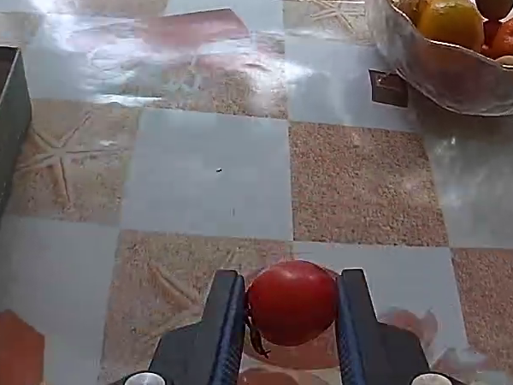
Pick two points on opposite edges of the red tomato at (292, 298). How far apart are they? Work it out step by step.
Real size: about 2.0 cm
Edges: (288, 261), (297, 344)
Size in pixels = sqrt((297 - 288)^2 + (344 - 261)^2) = 83 px
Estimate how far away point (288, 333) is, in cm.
11.5
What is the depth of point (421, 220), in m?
0.22
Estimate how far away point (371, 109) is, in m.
0.26
